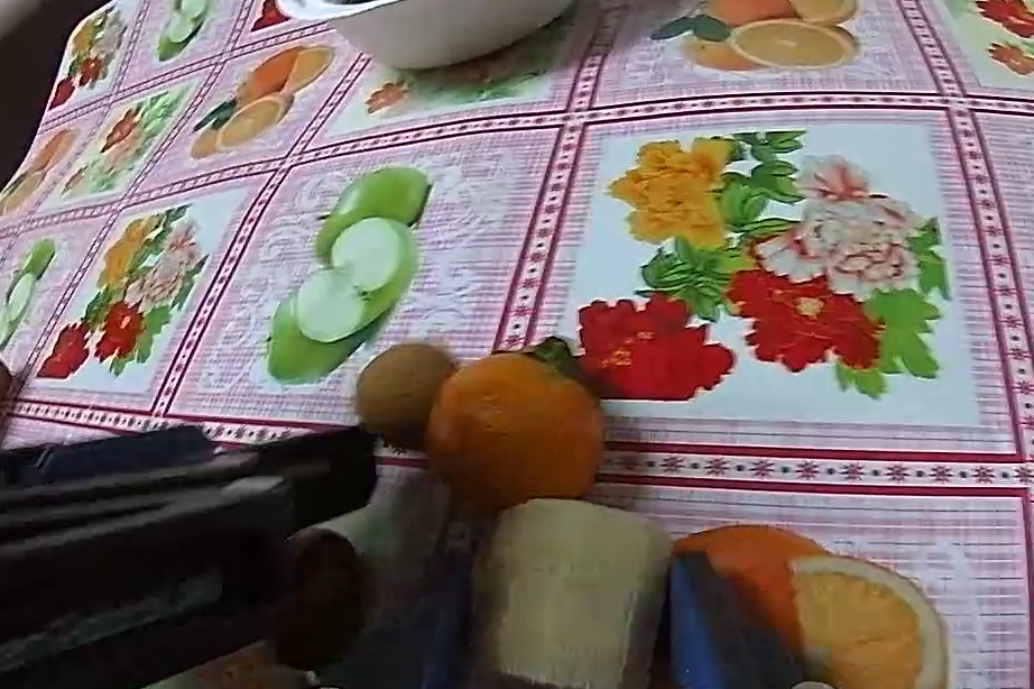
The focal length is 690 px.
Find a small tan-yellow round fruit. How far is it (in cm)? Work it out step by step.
Location: (398, 385)
Edges: (381, 438), (419, 343)
Size in the image = √((419 - 381)² + (438 - 343)²) = 102 px
Actual size ≈ 2.3 cm
Distance = focal length × actual size / size in the image = 690 × 2.3 / 102 = 15.6 cm
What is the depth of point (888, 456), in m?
0.130
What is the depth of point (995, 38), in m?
0.192
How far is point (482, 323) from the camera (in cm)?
17.9
